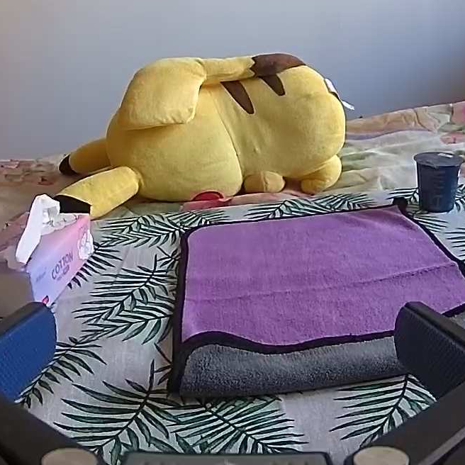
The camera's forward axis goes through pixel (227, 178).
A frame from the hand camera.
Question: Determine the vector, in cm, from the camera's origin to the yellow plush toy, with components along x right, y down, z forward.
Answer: (-0.5, -8.9, 81.1)

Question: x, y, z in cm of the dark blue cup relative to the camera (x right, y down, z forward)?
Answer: (26.3, -2.0, 62.9)

